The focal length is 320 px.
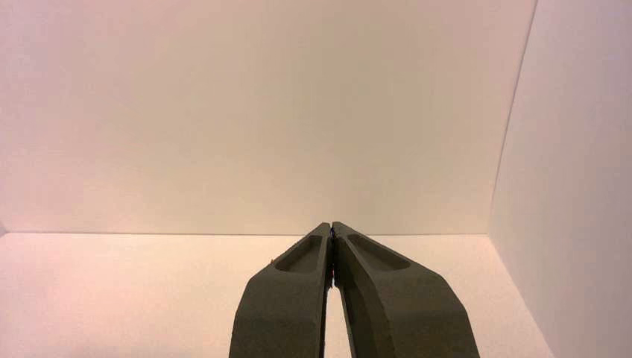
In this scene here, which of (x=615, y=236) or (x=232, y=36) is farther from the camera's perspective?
(x=232, y=36)

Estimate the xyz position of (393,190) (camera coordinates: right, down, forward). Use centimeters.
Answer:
(14.8, 1.9, 58.6)

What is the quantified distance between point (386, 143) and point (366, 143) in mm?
35

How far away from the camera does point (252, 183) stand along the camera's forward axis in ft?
1.962

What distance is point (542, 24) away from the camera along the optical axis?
0.444 m

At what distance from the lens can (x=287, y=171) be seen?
58.2cm

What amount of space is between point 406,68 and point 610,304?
389 millimetres

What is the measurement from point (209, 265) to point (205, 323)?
0.415 feet

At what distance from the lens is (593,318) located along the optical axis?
1.207ft

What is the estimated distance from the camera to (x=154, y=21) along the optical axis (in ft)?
1.572

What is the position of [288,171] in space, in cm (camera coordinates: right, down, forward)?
(-4.7, -1.6, 58.1)

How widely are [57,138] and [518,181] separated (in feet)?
2.686

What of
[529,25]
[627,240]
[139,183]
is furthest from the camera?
[139,183]

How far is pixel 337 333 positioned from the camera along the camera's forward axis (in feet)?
1.500

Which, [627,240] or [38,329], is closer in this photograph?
[627,240]

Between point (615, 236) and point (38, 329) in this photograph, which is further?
point (38, 329)

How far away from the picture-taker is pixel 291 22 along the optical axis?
1.533ft

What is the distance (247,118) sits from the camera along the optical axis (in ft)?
1.770

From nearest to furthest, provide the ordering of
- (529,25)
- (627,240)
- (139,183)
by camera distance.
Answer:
(627,240) < (529,25) < (139,183)

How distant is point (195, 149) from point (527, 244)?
22.56 inches

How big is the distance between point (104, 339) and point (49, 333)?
100 millimetres

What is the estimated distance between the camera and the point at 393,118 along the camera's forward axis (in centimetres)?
52.8

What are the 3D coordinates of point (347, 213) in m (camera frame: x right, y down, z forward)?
(0.065, 0.065, 0.612)
